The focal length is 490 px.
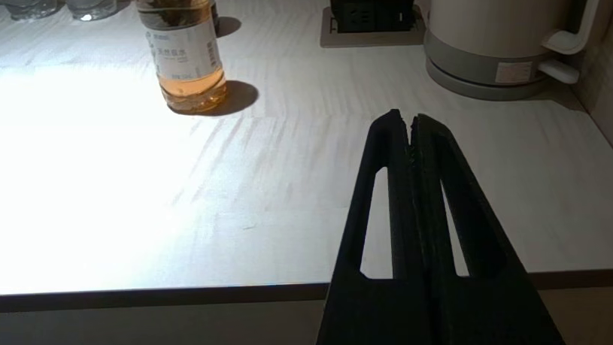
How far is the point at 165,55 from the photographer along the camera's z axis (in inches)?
18.39

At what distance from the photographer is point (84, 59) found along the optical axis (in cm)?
61.9

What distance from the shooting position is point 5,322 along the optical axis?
36.1 cm

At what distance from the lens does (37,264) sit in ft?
1.214

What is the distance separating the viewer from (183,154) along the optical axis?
45.5 centimetres

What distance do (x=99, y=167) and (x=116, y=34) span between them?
295mm

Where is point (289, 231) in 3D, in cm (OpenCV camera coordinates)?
(-1.1, 4.3, 36.9)

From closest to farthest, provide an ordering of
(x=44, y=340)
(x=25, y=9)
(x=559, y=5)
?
(x=44, y=340) < (x=559, y=5) < (x=25, y=9)

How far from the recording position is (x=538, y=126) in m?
0.435

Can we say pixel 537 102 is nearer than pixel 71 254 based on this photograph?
No

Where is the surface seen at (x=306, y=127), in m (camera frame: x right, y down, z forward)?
(0.002, -0.043, 0.469)

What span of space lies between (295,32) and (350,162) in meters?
0.277

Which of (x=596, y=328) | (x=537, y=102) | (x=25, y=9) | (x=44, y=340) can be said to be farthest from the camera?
(x=25, y=9)

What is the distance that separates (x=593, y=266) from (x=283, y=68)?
1.253ft

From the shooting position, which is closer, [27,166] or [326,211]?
[326,211]

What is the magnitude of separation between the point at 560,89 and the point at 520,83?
54 mm

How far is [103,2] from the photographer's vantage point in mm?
707

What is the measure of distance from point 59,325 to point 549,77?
1.561 ft

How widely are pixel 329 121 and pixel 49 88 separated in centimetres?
31.9

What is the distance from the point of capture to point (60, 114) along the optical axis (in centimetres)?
52.6

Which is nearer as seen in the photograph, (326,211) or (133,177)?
(326,211)

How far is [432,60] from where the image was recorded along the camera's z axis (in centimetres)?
51.1

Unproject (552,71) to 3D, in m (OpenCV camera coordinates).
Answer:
(0.237, -0.098, 0.438)
